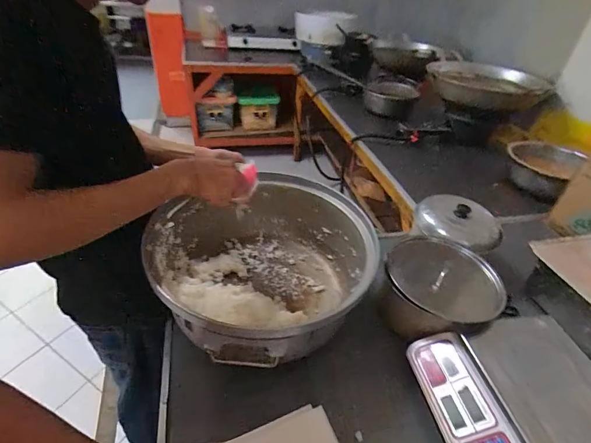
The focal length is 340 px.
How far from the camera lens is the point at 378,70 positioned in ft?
7.047

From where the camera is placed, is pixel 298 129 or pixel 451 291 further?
pixel 298 129

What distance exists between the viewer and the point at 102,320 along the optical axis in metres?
0.708

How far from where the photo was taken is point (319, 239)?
0.930 metres

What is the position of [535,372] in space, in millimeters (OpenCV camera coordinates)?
(429, 270, 611)

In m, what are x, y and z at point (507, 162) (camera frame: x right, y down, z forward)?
(0.853, -0.236, 1.378)

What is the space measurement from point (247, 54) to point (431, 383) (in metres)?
2.576

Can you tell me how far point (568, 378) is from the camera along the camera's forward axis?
1.988 ft

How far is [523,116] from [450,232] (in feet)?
3.503

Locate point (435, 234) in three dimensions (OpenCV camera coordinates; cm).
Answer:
(36.5, 3.4, 89.2)

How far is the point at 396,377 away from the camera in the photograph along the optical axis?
2.208 ft

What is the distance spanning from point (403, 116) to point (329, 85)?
0.580 metres

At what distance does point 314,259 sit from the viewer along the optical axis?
0.912m

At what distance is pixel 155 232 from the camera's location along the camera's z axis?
690mm

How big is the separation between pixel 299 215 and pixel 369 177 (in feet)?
4.615

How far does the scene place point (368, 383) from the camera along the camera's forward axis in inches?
26.96

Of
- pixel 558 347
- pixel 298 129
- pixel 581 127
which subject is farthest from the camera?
pixel 298 129

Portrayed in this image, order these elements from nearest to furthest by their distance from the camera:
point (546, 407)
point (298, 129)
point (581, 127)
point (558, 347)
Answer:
point (546, 407)
point (558, 347)
point (581, 127)
point (298, 129)

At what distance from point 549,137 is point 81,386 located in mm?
2342

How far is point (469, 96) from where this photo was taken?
5.240ft

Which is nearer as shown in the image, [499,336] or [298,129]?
[499,336]

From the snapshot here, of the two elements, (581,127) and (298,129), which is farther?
(298,129)

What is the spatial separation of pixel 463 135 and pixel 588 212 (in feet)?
2.512
